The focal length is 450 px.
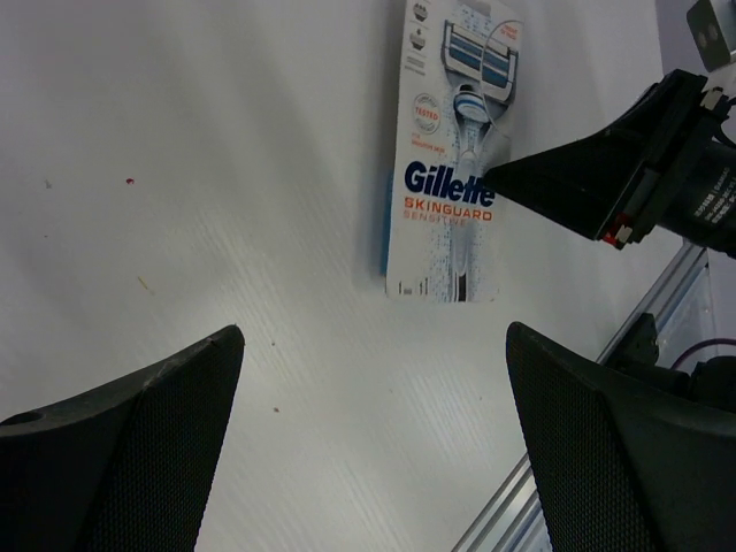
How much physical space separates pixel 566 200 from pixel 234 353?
233 mm

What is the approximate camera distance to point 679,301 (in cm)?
59.4

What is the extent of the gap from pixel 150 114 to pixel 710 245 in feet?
1.05

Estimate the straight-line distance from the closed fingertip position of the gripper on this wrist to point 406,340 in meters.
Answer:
0.16

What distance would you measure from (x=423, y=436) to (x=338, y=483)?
73mm

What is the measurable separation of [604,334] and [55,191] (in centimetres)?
48.8

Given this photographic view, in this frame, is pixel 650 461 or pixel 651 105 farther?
pixel 651 105

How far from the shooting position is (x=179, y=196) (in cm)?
20.8

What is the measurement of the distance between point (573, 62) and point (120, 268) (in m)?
0.40

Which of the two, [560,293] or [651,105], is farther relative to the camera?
[560,293]

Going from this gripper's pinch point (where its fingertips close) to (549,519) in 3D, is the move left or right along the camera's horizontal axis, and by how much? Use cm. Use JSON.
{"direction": "right", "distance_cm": 4.5}

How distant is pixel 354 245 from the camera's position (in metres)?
0.27

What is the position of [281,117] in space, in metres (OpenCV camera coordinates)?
(-0.049, -0.084, 0.235)

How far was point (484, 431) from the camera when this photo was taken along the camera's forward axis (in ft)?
1.20

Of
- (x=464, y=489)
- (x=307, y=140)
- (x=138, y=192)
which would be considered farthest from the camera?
(x=464, y=489)

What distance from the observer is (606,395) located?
0.282 ft

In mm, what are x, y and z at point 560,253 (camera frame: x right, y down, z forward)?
(170, -23, 411)

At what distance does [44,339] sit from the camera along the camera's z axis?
0.596 ft

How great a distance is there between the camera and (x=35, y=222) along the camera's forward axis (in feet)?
0.58

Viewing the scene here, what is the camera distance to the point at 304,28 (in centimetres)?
23.8

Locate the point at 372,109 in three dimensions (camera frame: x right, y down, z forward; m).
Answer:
(-0.002, -0.101, 0.270)

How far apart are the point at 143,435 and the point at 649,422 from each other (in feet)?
0.30

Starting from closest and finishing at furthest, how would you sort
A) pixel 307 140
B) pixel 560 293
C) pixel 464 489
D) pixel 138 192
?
pixel 138 192
pixel 307 140
pixel 464 489
pixel 560 293

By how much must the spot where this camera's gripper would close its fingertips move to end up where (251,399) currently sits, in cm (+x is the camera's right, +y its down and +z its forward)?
(-6.4, 4.6, 9.0)

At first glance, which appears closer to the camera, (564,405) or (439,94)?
(564,405)

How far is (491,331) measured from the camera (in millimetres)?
359

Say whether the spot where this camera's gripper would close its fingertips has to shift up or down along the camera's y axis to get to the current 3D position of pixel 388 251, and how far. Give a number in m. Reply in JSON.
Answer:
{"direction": "up", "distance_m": 0.035}
